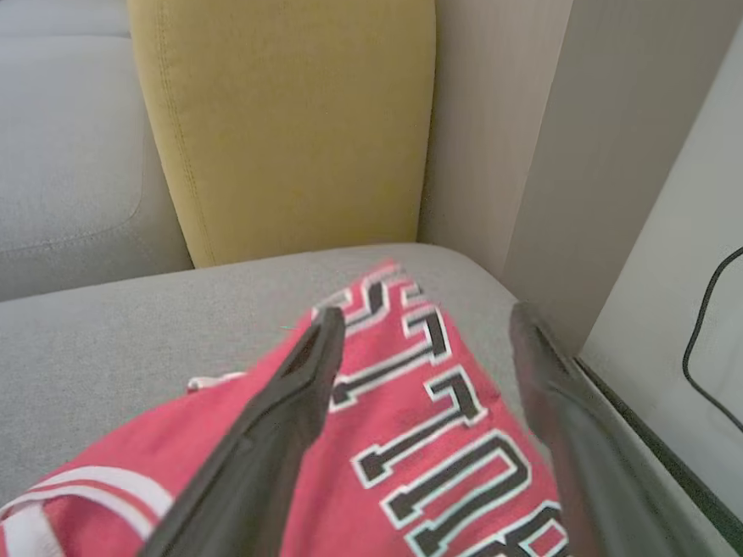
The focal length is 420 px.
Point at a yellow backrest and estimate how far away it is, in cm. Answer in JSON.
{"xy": [284, 99], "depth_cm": 41.3}
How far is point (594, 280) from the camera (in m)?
0.620
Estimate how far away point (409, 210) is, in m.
0.580
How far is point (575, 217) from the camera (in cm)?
50.3
